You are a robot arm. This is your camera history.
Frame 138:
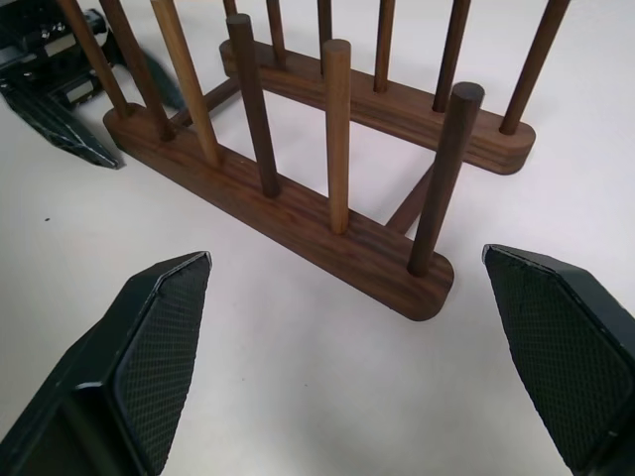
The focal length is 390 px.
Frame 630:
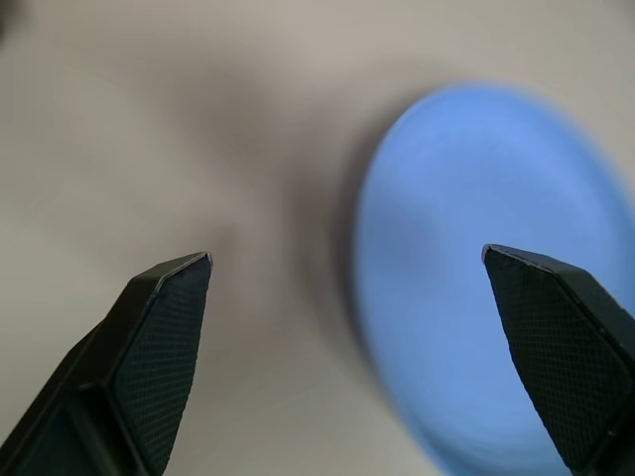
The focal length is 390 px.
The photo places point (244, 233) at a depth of 156 mm.
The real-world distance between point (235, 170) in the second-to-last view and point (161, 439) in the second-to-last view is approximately 159 mm.
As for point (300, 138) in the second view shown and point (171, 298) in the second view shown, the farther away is point (300, 138) in the second view shown.
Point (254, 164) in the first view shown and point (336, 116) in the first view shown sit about 89 mm from each other.
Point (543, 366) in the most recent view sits 77 mm from the camera.
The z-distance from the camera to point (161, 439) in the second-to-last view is 69 mm.
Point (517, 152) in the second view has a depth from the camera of 226 mm.
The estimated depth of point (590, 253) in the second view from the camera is 239 mm.
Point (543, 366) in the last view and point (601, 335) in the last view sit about 18 mm from each other.
